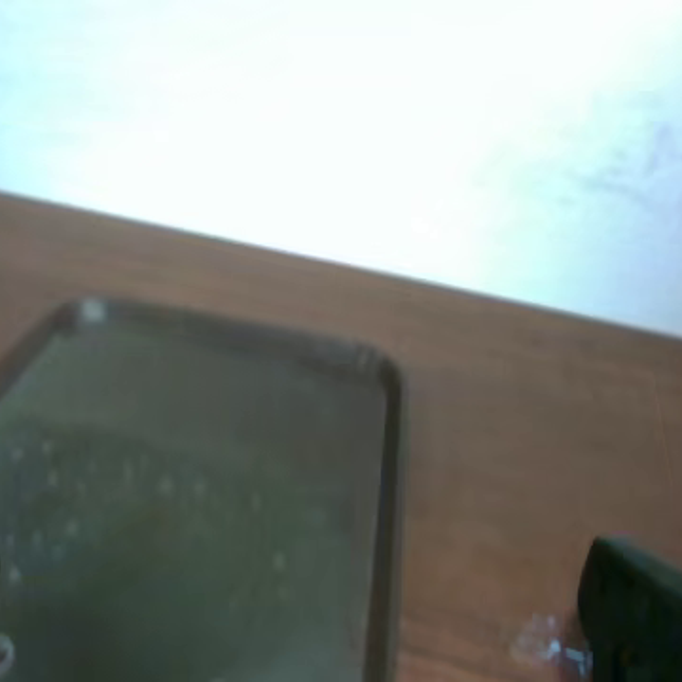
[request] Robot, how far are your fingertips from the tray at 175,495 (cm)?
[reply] Around 30.8 cm
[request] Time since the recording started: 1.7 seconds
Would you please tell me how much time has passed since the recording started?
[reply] 1.7 seconds
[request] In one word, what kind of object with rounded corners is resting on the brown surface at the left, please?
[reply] Tray
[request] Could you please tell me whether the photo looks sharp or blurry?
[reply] Blurry
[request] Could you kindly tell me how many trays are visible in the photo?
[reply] There is one tray.
